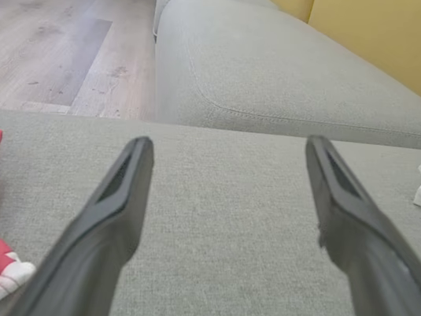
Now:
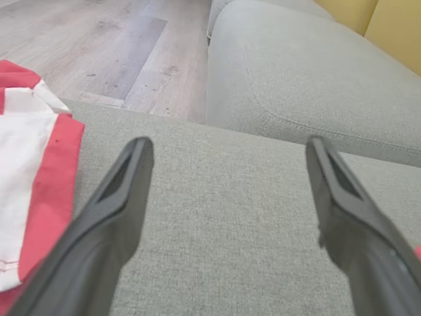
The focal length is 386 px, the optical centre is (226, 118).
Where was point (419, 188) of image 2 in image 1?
[357, 162]
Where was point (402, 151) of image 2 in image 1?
[346, 129]
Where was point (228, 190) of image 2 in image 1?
[164, 183]
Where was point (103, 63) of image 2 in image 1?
[46, 70]
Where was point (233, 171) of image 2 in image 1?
[170, 164]
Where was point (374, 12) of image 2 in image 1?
out of view
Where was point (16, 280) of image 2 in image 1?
out of view
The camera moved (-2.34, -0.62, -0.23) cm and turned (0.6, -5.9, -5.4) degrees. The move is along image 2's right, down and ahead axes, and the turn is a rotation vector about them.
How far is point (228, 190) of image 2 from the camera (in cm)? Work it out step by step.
Same point in image 1: (164, 183)
Lens distortion: small
With the camera's turn undone = (164, 183) rotated by (-0.6, 5.9, 5.4) degrees = (198, 182)
Parallax in x = 198 - 228 = -30 px
Pixels from centre = 198 - 226 = -28 px
Depth = (focal length × move right - pixels from centre × move ahead) / parallax = (386 × (-2.34) - (-28) × (-0.23)) / (-30) = (-903.24 - 6.44) / (-30) = -909.68 / (-30) = 30.3 cm
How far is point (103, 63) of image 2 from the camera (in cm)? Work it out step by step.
Same point in image 1: (46, 70)
Lens distortion: small
With the camera's turn undone = (46, 70) rotated by (-0.6, 5.9, 5.4) degrees = (97, 62)
Parallax in x = 97 - 103 = -6 px, too small to triangulate
Depth ≈ 147.4 cm
